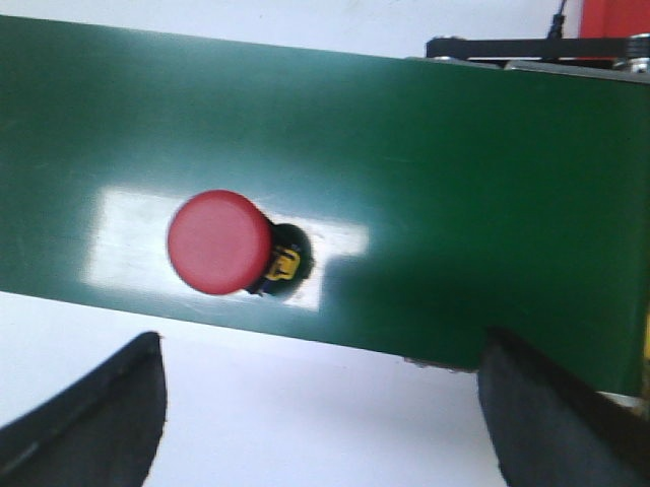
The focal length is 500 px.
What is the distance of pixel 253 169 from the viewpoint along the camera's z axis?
0.839 feet

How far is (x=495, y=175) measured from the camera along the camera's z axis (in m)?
0.246

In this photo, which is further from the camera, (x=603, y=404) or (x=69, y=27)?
(x=69, y=27)

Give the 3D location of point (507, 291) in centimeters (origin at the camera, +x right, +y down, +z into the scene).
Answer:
(8.9, 2.9, 24.2)

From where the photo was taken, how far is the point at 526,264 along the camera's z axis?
24.2 cm

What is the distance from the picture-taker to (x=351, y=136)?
253mm

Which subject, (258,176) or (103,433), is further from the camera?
(258,176)

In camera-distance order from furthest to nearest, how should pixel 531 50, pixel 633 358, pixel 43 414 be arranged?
pixel 531 50, pixel 633 358, pixel 43 414

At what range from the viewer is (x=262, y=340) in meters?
0.322

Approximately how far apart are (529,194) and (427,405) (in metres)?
0.146

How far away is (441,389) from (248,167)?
179mm

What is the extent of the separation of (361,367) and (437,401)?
5.0 cm

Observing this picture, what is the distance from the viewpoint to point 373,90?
0.253 metres

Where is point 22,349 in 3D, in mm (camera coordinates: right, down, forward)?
(-200, 79, 338)

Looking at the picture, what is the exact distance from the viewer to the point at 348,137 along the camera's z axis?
0.253 m

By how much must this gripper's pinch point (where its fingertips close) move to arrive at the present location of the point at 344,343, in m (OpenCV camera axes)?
(0.008, 0.023, 0.130)

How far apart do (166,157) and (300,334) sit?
0.374 ft

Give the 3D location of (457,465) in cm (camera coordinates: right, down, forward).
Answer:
(8.2, 14.1, 30.5)

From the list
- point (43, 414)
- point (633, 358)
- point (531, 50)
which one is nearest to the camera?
point (43, 414)

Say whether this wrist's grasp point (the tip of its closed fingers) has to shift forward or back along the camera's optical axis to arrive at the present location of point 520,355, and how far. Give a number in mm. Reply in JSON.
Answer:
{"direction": "back", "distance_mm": 18}

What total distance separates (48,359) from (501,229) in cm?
29.7

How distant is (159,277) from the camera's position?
25.6 centimetres

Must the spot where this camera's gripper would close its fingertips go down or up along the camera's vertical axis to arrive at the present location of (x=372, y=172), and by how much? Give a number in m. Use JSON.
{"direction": "up", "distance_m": 0.061}

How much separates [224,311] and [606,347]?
183mm

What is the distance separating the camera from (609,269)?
239 mm

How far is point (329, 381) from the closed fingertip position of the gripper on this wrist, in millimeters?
209

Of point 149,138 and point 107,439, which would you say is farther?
point 149,138
